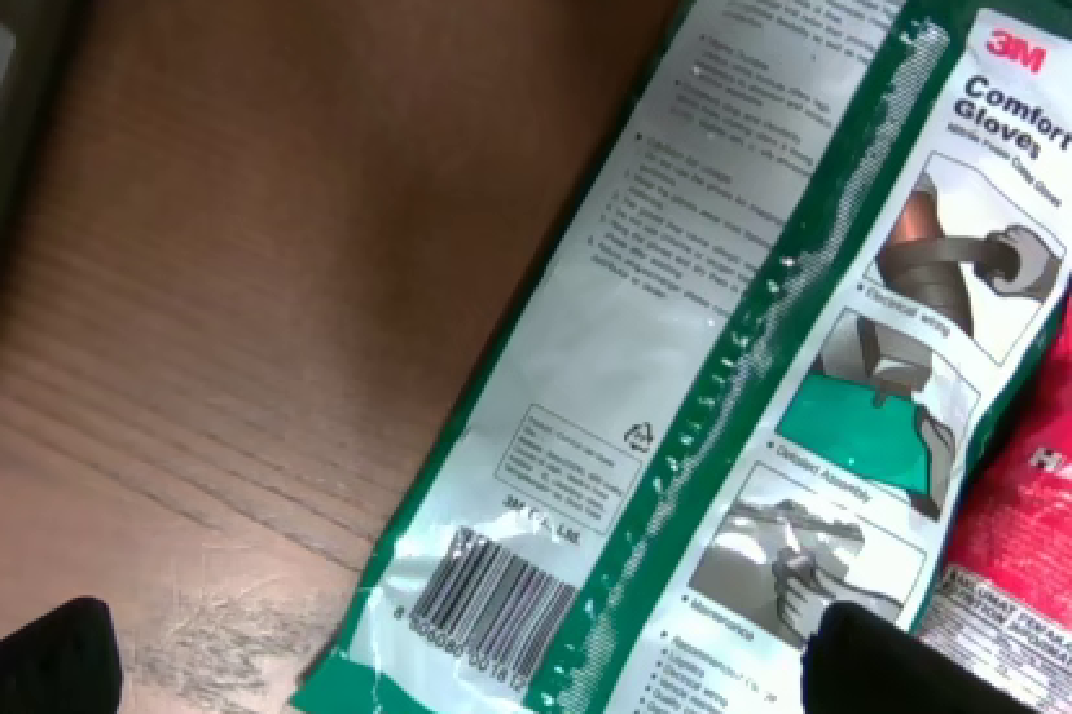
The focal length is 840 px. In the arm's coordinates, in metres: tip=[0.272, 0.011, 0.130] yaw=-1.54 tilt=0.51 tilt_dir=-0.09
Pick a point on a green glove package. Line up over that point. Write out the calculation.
Green glove package: pixel (920, 86)
Going straight down, the gripper lands at: (412, 507)
Gap right in the image: about 0.134 m
Gap up in the image: about 0.113 m
Image right, in the arm's axes = (cos(yaw), sin(yaw)) = (cos(-1.54), sin(-1.54)) = (0.031, -1.000)
Image up, in the arm's axes = (-sin(yaw), cos(yaw)) = (1.000, 0.031)
Move = gap right * image right + gap up * image up = 0.134 * (0.031, -1.000) + 0.113 * (1.000, 0.031) = (0.117, -0.130) m
Goal = tip + move = (0.272, 0.011) + (0.117, -0.130) = (0.389, -0.119) m
Length of the move = sqrt(0.117^2 + (-0.130)^2) = 0.175 m
Lined up before the move (within 0.02 m)? 0.175 >= 0.02, so no
